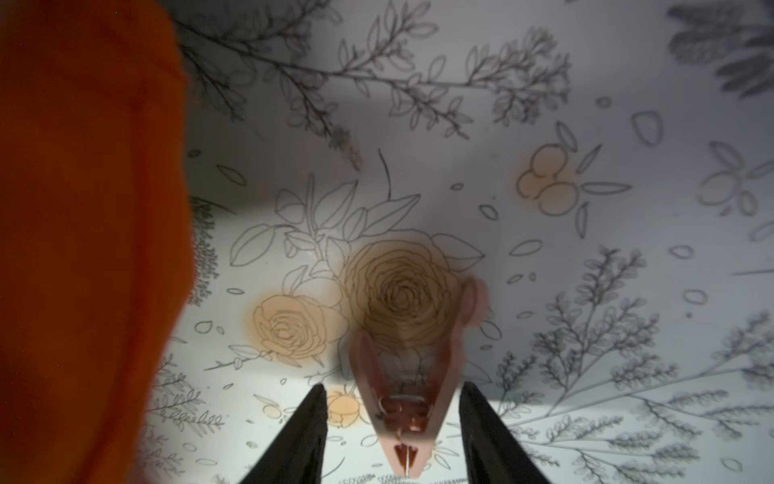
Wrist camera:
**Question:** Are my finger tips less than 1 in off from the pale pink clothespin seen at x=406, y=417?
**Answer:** Yes

